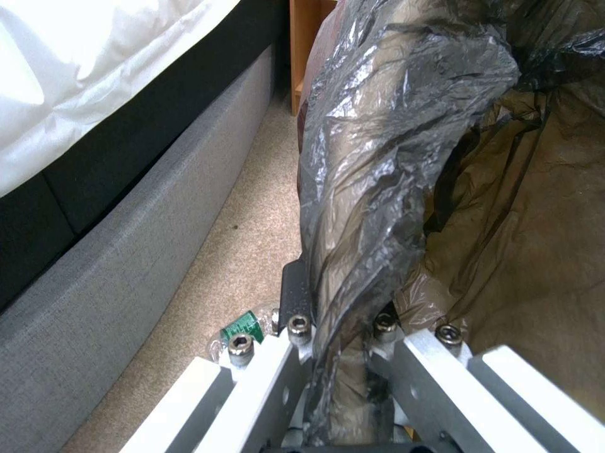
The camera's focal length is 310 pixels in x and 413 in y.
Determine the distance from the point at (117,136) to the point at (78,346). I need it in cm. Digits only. 21.8
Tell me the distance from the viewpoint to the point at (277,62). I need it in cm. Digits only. 97.3
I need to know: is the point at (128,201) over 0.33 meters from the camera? yes
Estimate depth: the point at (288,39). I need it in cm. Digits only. 100.3
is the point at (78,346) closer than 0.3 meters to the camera no
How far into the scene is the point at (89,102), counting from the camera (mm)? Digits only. 345
